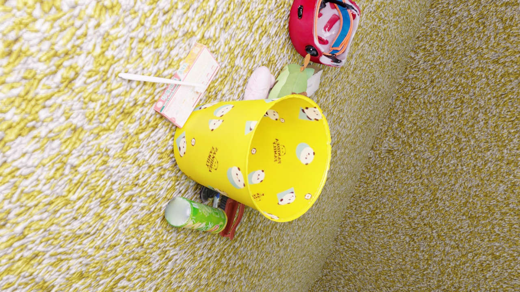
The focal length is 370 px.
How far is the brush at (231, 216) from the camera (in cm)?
111.7
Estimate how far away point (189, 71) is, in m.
0.722
